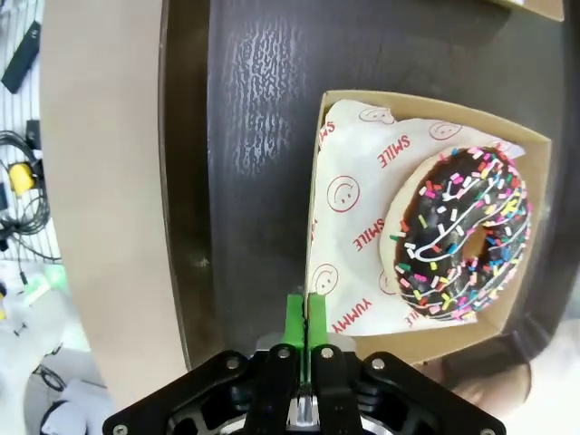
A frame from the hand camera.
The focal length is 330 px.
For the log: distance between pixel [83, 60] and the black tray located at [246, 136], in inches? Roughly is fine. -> Estimated: 10 in.
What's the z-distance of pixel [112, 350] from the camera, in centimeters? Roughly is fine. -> About 50 cm.
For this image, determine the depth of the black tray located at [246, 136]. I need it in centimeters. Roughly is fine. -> It's 37 cm away.
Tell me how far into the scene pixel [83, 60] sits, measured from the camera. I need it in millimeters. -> It's about 342 mm away.
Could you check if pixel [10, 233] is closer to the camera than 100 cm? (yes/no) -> yes
